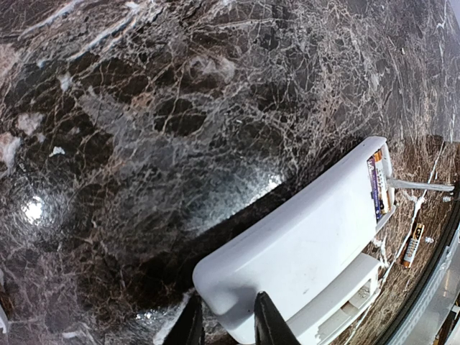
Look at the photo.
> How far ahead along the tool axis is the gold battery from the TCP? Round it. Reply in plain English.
0.07 metres forward.
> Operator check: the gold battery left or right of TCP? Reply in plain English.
Easy: right.
